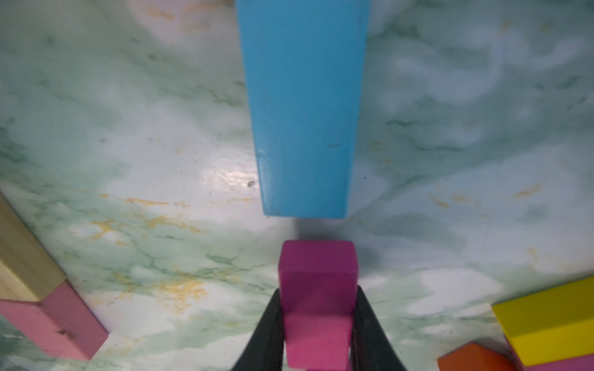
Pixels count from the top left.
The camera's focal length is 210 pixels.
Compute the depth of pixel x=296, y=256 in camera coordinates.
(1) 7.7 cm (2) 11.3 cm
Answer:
(1) 7.7 cm
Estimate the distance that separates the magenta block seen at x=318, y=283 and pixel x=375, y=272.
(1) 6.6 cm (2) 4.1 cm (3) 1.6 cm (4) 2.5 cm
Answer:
(2) 4.1 cm
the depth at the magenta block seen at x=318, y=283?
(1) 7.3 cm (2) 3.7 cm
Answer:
(1) 7.3 cm
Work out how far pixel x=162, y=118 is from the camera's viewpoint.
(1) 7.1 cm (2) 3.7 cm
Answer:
(1) 7.1 cm
